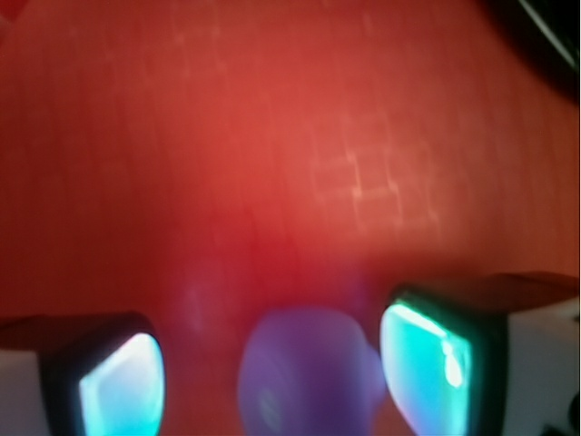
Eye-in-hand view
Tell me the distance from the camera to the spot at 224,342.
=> 0.073m
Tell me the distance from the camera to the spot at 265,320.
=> 0.072m
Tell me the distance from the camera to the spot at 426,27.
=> 0.068m
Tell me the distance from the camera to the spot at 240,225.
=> 0.070m
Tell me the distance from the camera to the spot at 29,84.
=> 0.068m
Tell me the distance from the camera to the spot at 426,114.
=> 0.070m
